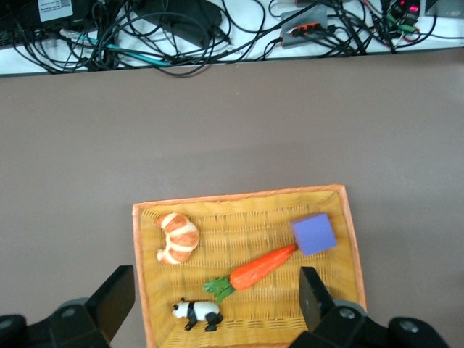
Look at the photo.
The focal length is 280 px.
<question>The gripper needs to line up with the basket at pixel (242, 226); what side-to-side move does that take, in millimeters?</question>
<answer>Close to 26 mm to the right.</answer>
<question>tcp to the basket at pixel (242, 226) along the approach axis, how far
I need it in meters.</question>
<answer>0.403 m.</answer>
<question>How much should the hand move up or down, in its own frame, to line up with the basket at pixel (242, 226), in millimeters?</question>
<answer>Move the gripper 74 mm down.</answer>
